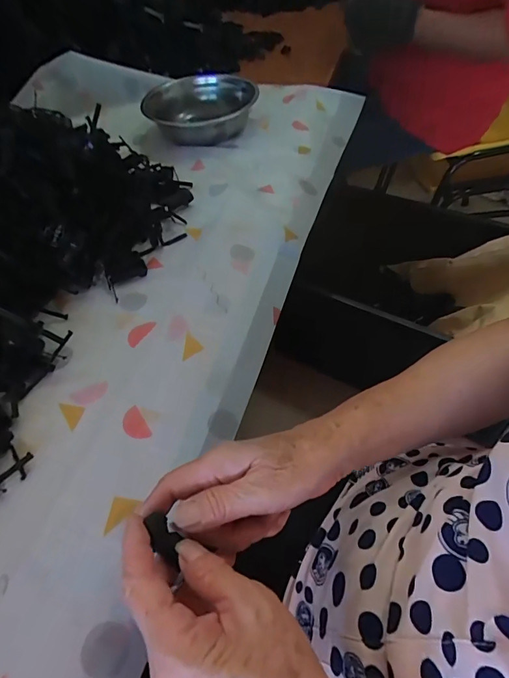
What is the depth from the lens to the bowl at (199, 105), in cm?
73.4
